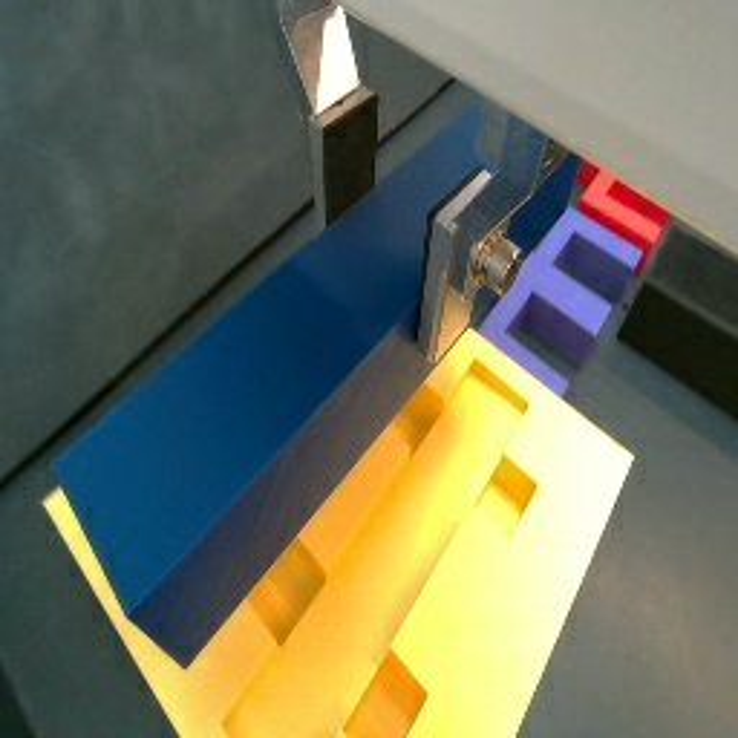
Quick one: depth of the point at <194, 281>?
Close to 0.367 metres.
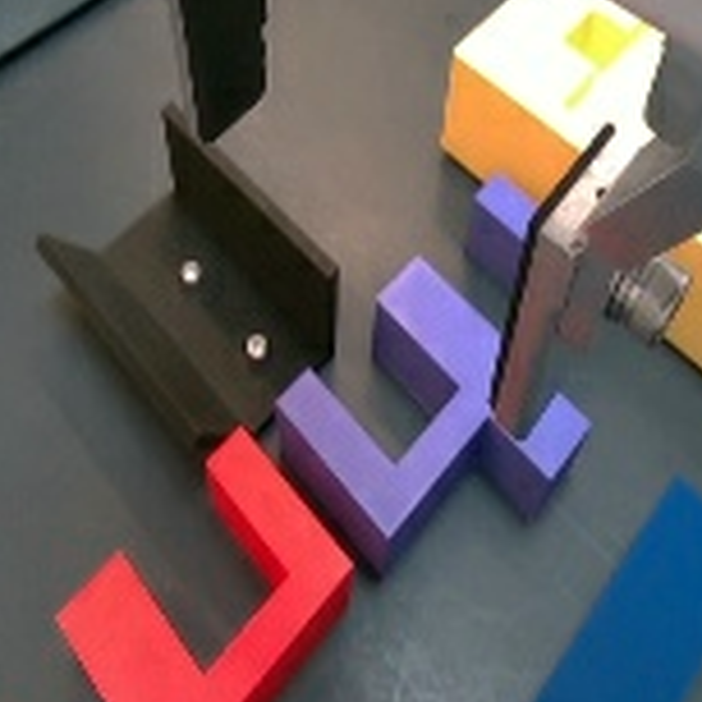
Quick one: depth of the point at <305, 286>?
Close to 0.333 metres.
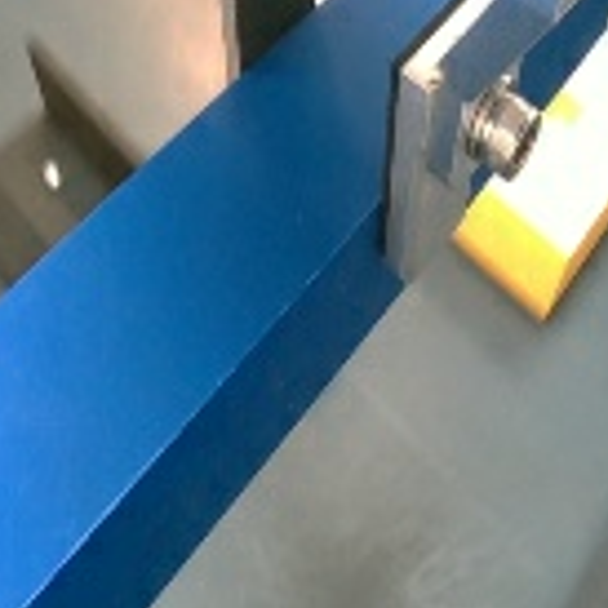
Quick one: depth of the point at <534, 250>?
Close to 0.382 metres.
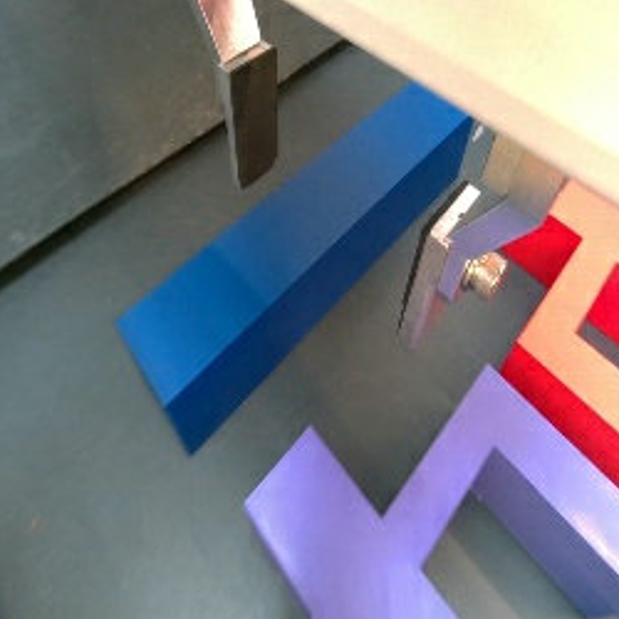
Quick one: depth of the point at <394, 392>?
Close to 0.177 metres.
